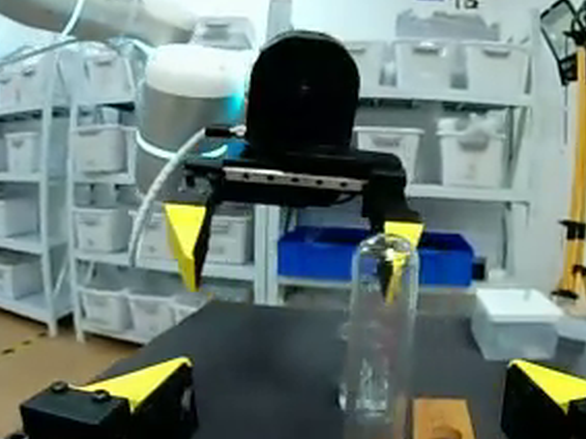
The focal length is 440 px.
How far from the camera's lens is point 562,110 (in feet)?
6.673

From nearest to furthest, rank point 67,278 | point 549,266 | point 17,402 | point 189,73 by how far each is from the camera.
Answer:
point 189,73 → point 17,402 → point 549,266 → point 67,278

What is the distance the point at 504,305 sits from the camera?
52.6cm

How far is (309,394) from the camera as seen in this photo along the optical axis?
17.20 inches

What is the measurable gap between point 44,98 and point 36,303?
4.239 ft

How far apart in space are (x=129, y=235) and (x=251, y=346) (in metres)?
1.945

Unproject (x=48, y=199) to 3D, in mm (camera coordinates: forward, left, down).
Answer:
(2444, 1546, -115)

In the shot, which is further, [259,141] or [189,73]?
[189,73]

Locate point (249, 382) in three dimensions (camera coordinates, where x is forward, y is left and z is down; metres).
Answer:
(0.467, 0.052, 0.181)

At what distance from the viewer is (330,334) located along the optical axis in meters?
0.619

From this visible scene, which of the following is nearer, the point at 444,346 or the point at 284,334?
the point at 444,346

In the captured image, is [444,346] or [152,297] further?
[152,297]

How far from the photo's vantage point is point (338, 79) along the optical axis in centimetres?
25.5

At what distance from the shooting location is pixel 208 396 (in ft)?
1.403

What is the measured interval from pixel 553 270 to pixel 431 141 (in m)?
1.026

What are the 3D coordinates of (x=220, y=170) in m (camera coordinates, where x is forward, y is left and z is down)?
(0.258, 0.044, -0.029)

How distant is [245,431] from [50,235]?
8.402ft

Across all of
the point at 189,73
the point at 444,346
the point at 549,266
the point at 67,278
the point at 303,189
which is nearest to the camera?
the point at 303,189

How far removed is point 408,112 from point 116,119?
1.804 meters

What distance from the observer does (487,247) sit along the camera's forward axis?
222.9 cm

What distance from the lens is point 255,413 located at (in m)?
0.397

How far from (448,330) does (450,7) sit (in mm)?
2152

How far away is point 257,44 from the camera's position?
2.371 meters
